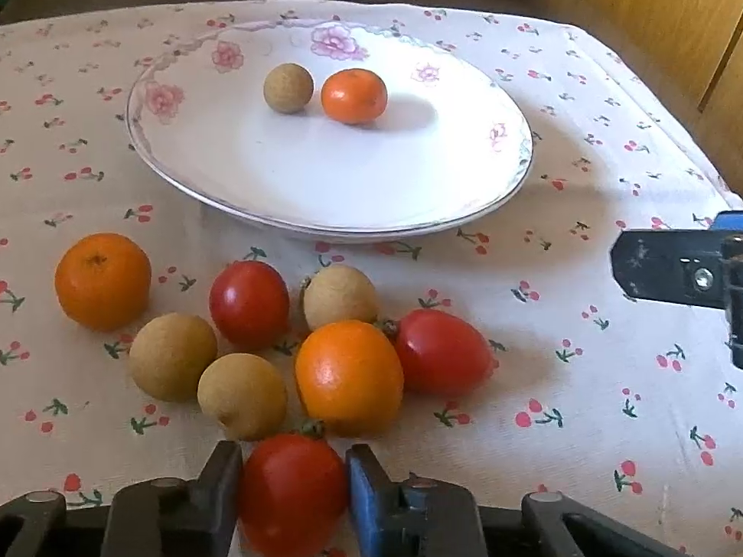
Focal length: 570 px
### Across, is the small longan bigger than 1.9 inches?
no

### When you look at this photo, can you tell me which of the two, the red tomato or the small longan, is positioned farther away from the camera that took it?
The small longan is farther.

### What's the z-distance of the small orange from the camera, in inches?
Depth: 10.2 inches.

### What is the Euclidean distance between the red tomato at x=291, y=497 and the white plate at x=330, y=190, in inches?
It comes to 5.9 inches.

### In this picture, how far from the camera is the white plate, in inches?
I'd say 9.7 inches.

